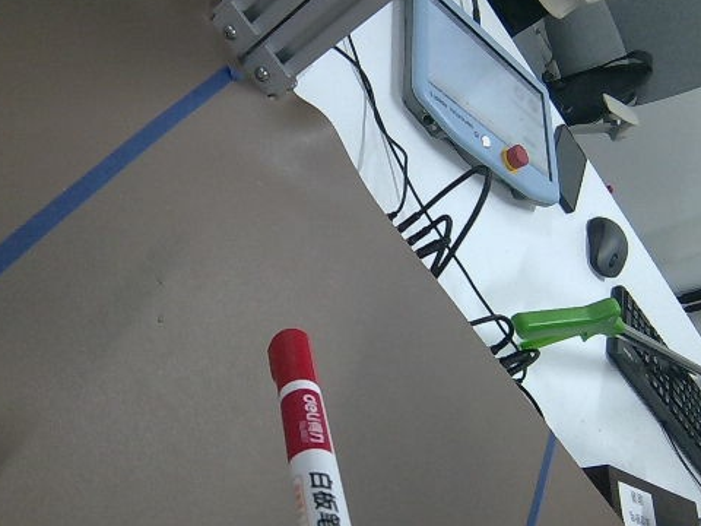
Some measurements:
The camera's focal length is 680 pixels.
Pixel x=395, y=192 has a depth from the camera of 72.7 centimetres.
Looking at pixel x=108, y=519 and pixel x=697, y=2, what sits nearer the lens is pixel x=108, y=519.
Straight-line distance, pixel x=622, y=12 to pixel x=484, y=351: 185.9 centimetres.
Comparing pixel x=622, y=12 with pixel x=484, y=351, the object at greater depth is pixel x=622, y=12.
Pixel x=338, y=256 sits 45.6 centimetres from the camera.
